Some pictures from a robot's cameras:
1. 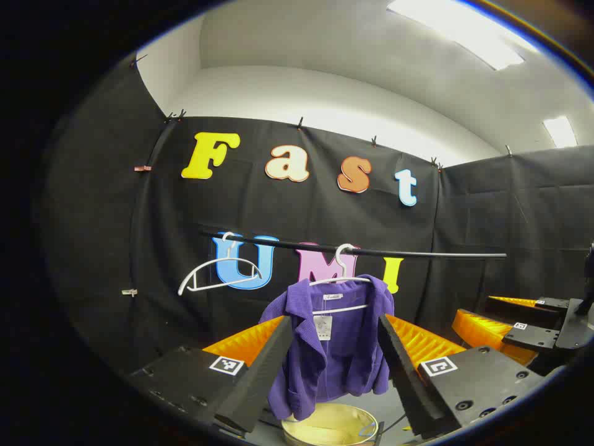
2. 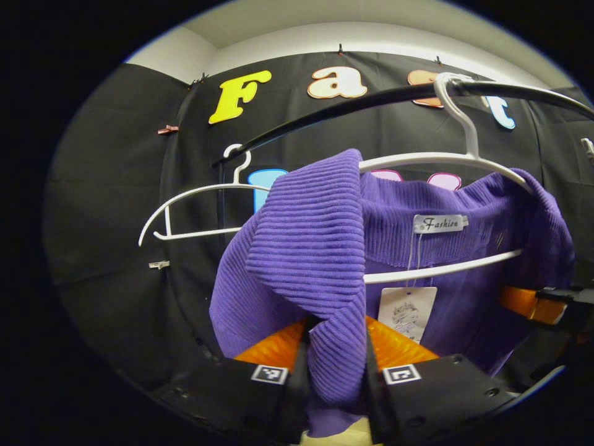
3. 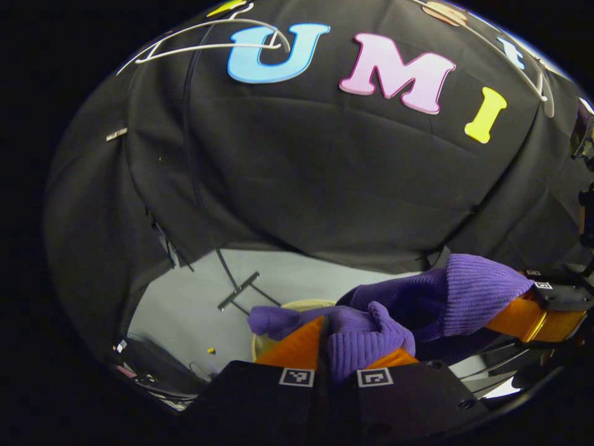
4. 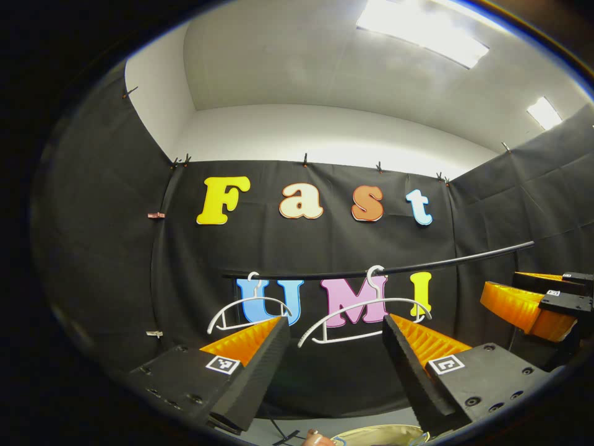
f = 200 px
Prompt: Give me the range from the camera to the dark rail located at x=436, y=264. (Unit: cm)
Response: Approximately 34.2 cm.

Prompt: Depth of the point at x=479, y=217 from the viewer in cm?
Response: Estimated at 79.5 cm.

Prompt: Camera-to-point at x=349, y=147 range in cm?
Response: Roughly 175.6 cm.

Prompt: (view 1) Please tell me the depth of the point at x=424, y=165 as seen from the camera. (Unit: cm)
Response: Depth: 117.3 cm.

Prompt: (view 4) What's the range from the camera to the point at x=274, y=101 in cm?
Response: I'd say 216.8 cm.

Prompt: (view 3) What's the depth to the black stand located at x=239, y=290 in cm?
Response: 99.5 cm or so.

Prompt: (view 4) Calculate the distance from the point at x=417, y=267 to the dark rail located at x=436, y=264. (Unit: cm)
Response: Somewhere around 4.4 cm.

